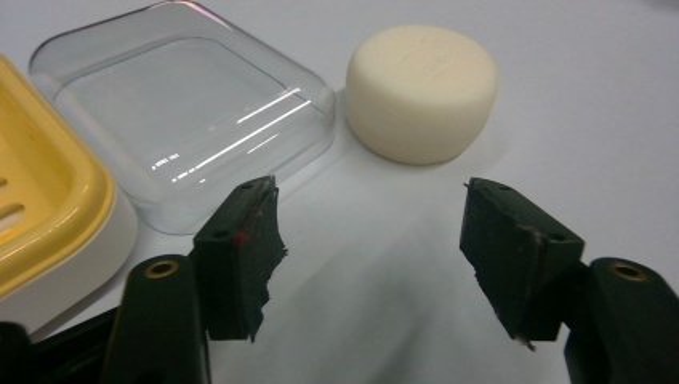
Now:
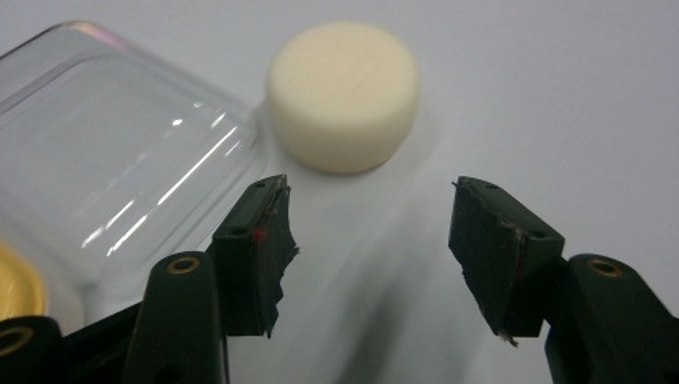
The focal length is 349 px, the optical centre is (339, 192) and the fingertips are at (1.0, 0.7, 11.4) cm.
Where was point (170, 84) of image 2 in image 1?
[256, 64]
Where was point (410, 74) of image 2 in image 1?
[490, 72]
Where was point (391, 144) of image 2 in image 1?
[462, 138]
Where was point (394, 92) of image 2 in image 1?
[474, 83]
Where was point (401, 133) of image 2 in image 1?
[474, 128]
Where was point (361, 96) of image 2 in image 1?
[441, 81]
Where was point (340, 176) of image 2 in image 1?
[403, 165]
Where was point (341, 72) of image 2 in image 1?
[424, 60]
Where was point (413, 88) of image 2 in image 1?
[492, 85]
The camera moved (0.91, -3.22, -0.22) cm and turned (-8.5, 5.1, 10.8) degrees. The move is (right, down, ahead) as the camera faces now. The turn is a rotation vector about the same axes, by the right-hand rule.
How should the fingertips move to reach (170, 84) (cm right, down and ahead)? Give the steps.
Same point in image 1: (256, 64)
Lens distortion: small
Without the rotation = (256, 64) rotated by (8.5, -5.1, -10.8) degrees = (185, 20)
Shift in y = 20 − 84 = -64 px
Pixels from centre = 20 − 192 = -172 px
Depth = (focal length × move down − pixels from centre × move ahead) / shift = (349 × (-3.22) − (-172) × (-0.22)) / (-64) = (-1123.78 − 37.84) / (-64) = -1161.62 / (-64) = 18.2 cm
Right of the camera ≈ -8.9 cm
Down from the camera ≈ -5.7 cm
From the fingertips = (right, down, depth) − fingertips = (-8.9, -5.7, 18.2) − (1.0, 0.7, 11.4) = (-9.9, -6.4, 6.8) cm
Between the fingers? no
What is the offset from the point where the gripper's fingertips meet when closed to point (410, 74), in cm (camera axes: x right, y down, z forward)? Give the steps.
Same point in image 1: (490, 72)
Lens distortion: small
Without the rotation = (490, 72) rotated by (8.5, -5.1, -10.8) degrees = (433, -9)
Shift in y = -9 − 74 = -83 px
Pixels from centre = -9 − 192 = -201 px
Depth = (focal length × move down − pixels from centre × move ahead) / shift = (349 × (-3.22) − (-201) × (-0.22)) / (-83) = (-1123.78 − 44.22) / (-83) = -1168 / (-83) = 14.1 cm
Right of the camera = (x − centre x) × depth / focal length = (410 − 339) × 14.1 / 349 = 2.9 cm
Down from the camera = (y − centre y) × depth / focal length = (74 − 192) × 14.1 / 349 = -4.8 cm
From the fingertips = (right, down, depth) − fingertips = (2.9, -4.8, 14.1) − (1.0, 0.7, 11.4) = (1.9, -5.5, 2.7) cm
Between the fingers? no
